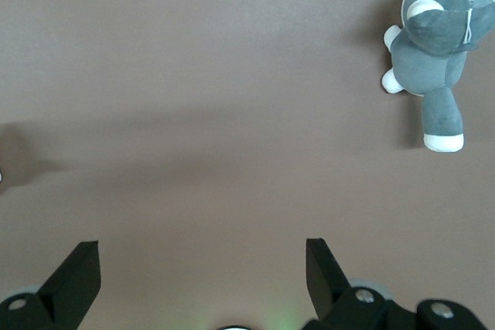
Q: For alignment with the grey-and-white plush dog, how should the TCP move across and up or down in its own frame?
a: left: 30 cm, up: 17 cm
b: right: 30 cm, down: 17 cm
c: left: 30 cm, down: 17 cm
d: right: 30 cm, up: 17 cm
A: d
Q: Along the viewing direction, how far away is the grey-and-white plush dog?
a: 61 cm
b: 43 cm
c: 87 cm
d: 123 cm
A: b
